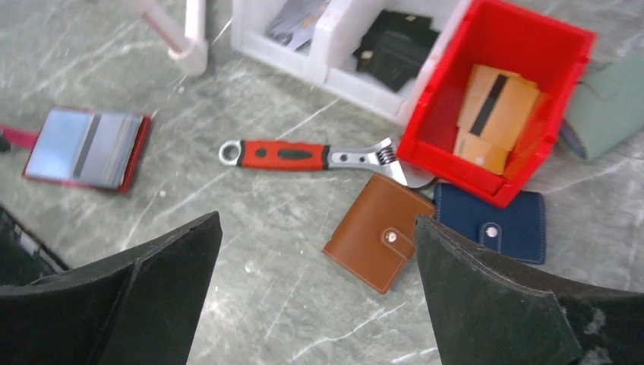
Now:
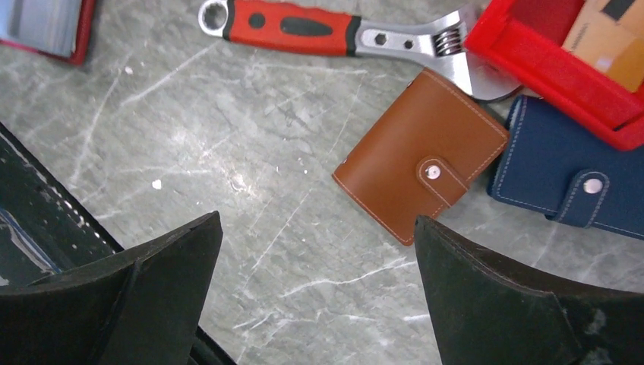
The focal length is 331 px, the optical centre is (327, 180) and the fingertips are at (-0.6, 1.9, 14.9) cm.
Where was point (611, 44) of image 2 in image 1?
[480, 149]
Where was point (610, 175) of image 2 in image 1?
[500, 223]
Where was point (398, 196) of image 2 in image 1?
[371, 258]
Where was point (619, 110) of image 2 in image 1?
[492, 184]
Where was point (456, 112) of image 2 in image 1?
[399, 197]
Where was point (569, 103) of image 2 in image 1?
[464, 184]
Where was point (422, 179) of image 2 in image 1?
[385, 243]
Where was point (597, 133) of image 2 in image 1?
[485, 199]
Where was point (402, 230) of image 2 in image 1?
[379, 282]
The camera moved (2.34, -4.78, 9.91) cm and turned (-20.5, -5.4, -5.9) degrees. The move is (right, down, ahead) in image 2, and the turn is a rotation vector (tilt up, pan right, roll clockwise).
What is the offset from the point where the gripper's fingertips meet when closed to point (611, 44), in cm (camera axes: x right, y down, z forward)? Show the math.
In image 1: (480, 149)
Lens distortion: small
Without the rotation = (480, 149) rotated by (20.5, 5.4, 5.9) degrees = (547, 36)
Parallax in x = 547 - 611 = -64 px
Pixels from centre = 547 - 327 = 220 px
Depth = (focal length · move right - pixels from centre · move ahead) / parallax = (331 · 2.34 - 220 · 9.91) / (-64) = (774.54 - 2180.2) / (-64) = -1405.66 / (-64) = 22.0 cm
Right of the camera ≈ 19.2 cm
Down from the camera ≈ -9.1 cm
Offset = (right, down, depth) - fingertips = (19.2, -9.1, 22.0) - (-0.6, 1.9, 14.9) = (19.8, -11.0, 7.1) cm
Between the fingers? no
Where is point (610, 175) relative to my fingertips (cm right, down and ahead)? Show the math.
In image 1: (500, 223)
Lens distortion: small
Without the rotation = (500, 223) rotated by (20.5, 5.4, 5.9) degrees = (544, 123)
Parallax in x = 544 - 610 = -66 px
Pixels from centre = 544 - 327 = 217 px
Depth = (focal length · move right - pixels from centre · move ahead) / parallax = (331 · 2.34 - 217 · 9.91) / (-66) = (774.54 - 2150.47) / (-66) = -1375.93 / (-66) = 20.8 cm
Right of the camera ≈ 18.1 cm
Down from the camera ≈ -0.4 cm
Offset = (right, down, depth) - fingertips = (18.1, -0.4, 20.8) - (-0.6, 1.9, 14.9) = (18.7, -2.3, 5.9) cm
Between the fingers? no
